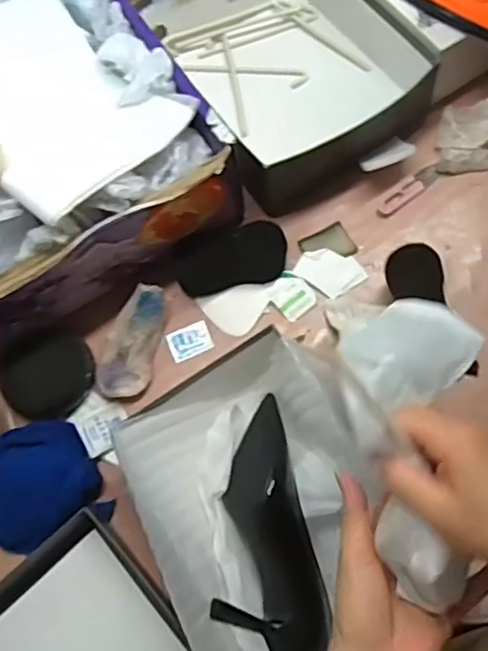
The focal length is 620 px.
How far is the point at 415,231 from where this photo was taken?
727mm

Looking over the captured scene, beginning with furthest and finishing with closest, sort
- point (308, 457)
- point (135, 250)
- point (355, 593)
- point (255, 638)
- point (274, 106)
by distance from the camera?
1. point (274, 106)
2. point (135, 250)
3. point (308, 457)
4. point (255, 638)
5. point (355, 593)

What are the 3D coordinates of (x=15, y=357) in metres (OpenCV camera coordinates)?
(-0.256, 0.033, 0.749)

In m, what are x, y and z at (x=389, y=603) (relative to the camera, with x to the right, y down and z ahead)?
(0.095, 0.176, 0.400)

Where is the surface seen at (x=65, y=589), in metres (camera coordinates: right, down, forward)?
(-0.166, 0.250, 0.642)

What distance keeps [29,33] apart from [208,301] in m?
0.34

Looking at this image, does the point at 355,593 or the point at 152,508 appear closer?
the point at 355,593

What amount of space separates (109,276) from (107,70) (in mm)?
219

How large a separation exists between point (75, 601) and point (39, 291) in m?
0.30

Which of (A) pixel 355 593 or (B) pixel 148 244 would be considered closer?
(A) pixel 355 593

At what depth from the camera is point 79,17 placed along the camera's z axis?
0.69 meters

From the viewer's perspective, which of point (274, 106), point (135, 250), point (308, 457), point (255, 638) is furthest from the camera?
point (274, 106)

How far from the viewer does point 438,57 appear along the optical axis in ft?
2.22

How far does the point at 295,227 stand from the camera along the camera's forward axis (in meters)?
0.74

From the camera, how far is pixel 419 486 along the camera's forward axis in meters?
0.37

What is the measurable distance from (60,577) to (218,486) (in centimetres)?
18.4

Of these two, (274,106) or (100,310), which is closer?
(100,310)

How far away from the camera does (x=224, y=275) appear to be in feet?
2.35

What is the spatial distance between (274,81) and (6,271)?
432 mm

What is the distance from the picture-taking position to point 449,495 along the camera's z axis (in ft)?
1.19

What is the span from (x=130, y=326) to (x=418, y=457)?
0.39 m

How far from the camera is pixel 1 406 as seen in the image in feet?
2.28

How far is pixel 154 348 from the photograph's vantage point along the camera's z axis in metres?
0.70
